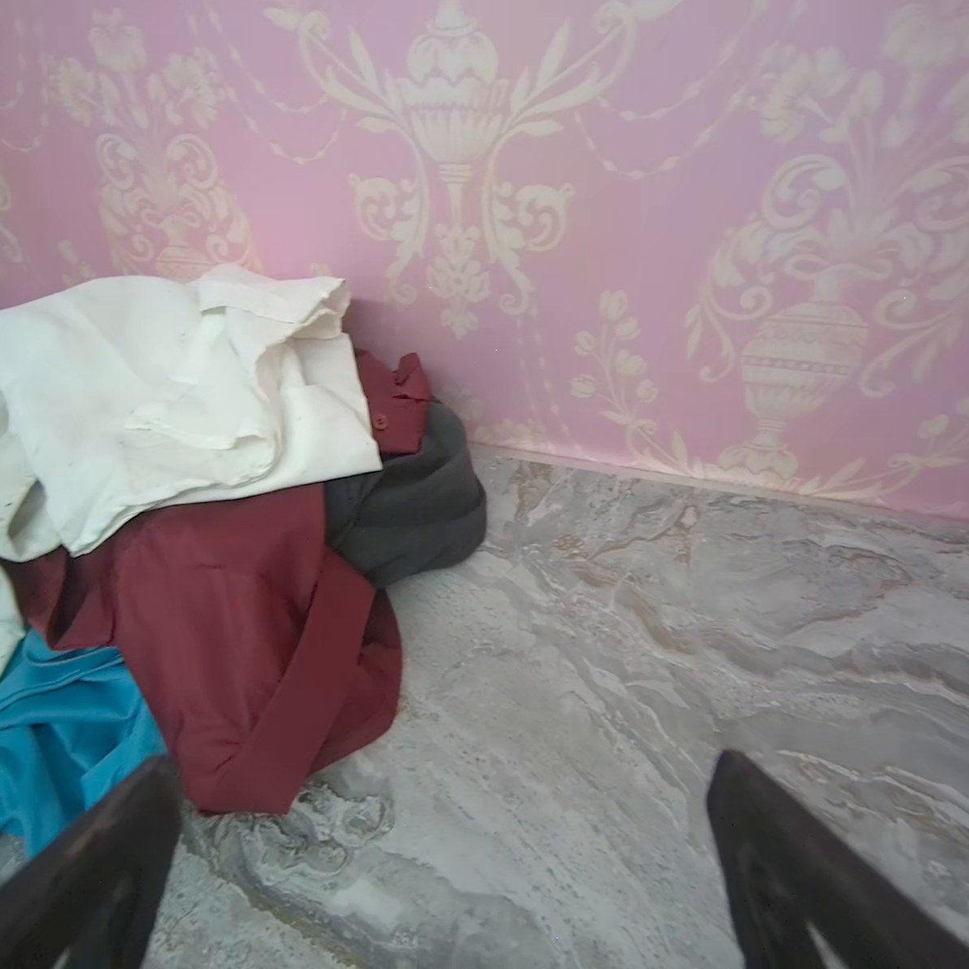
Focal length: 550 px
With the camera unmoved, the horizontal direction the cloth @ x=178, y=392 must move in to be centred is right.
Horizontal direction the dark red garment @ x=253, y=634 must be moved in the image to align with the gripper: right.
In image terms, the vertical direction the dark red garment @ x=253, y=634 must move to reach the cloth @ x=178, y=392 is up.
